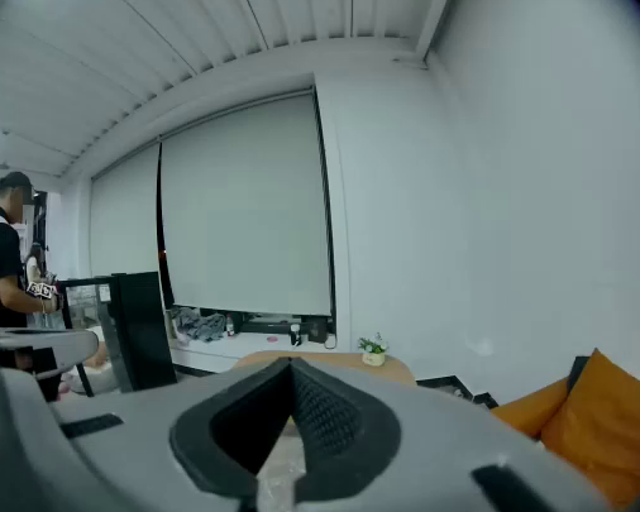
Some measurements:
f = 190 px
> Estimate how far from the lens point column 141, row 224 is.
5.4 feet.
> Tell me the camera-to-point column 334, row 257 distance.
4.2 feet.
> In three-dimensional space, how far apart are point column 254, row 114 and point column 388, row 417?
6.8 feet.
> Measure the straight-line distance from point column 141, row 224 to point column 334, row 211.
7.2 feet.
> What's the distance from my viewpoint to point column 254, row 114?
4.9 feet.
